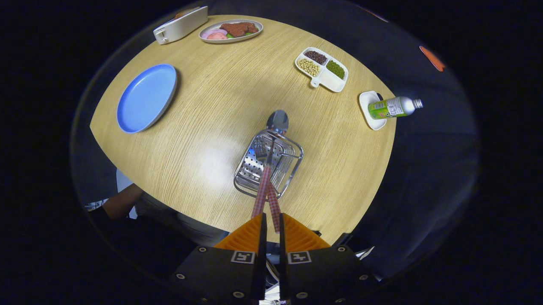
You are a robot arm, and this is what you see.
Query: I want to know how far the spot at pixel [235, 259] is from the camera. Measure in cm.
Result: Depth: 5.6 cm.
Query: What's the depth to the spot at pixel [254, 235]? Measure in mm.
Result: Its depth is about 94 mm.
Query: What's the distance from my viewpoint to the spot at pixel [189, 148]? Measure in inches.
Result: Somewhere near 10.3 in.
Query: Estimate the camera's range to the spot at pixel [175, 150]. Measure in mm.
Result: Around 253 mm.
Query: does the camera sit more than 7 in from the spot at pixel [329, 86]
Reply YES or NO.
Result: YES.
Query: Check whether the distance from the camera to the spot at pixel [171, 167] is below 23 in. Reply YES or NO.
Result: YES.
